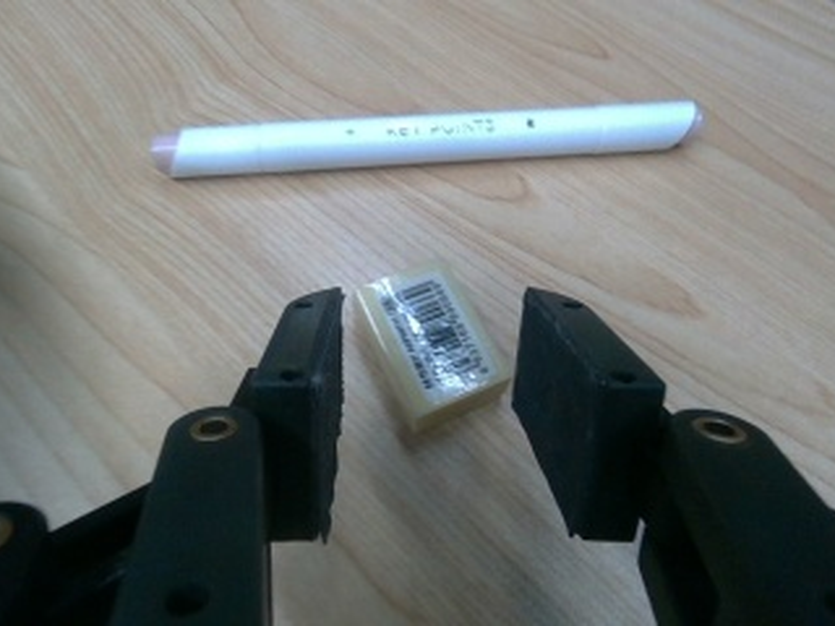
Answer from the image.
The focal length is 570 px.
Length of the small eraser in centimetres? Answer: 3.1 cm
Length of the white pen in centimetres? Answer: 14.5 cm
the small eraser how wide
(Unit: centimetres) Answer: 2.2 cm
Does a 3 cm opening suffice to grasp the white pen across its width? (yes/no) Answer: Yes
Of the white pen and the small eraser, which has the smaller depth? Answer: The small eraser
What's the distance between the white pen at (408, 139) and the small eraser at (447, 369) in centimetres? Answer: 6.6 cm
